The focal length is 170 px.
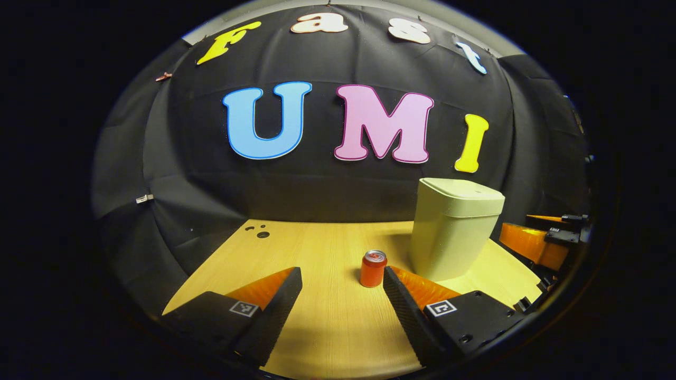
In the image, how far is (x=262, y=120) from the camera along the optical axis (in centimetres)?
49.3

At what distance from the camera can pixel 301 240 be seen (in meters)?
0.604

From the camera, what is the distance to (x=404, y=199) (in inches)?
25.36

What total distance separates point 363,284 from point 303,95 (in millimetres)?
673

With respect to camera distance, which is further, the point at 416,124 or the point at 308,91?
the point at 416,124

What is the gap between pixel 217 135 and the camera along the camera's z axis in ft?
1.631

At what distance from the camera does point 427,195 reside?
370 millimetres

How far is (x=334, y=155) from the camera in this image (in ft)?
1.866

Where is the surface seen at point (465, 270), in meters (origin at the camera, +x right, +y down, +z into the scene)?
(0.375, 0.252, 0.345)

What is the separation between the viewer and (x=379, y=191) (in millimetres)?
638

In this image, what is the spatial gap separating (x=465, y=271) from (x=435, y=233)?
227 millimetres

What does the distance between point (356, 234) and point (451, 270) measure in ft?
1.291

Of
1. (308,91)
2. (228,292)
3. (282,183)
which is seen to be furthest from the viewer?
(282,183)

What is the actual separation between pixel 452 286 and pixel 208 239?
1.011 meters

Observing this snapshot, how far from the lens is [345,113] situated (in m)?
0.499

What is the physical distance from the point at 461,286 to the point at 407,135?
1.927ft

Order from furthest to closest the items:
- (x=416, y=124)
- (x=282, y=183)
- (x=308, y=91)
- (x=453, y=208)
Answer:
(x=282, y=183)
(x=416, y=124)
(x=308, y=91)
(x=453, y=208)

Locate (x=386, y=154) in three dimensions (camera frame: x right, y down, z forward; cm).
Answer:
(17.1, -16.2, 56.4)

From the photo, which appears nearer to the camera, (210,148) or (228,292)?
(228,292)

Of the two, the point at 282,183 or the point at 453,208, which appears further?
the point at 282,183

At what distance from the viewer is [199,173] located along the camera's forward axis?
556 mm

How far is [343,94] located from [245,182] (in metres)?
0.523

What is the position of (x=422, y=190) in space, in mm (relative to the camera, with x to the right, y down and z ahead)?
(221, -13, 406)
